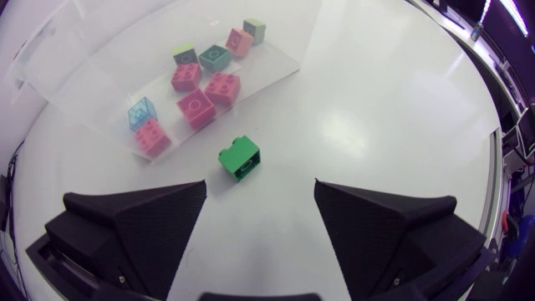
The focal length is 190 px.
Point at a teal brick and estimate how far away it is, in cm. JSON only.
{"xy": [215, 57], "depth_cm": 13.6}
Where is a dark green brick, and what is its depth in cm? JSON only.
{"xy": [240, 157], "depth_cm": 15.5}
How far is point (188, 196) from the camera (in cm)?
8.4
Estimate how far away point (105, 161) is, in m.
0.190
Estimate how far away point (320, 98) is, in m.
0.219
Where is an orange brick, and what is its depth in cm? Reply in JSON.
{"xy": [239, 41], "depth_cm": 13.8}
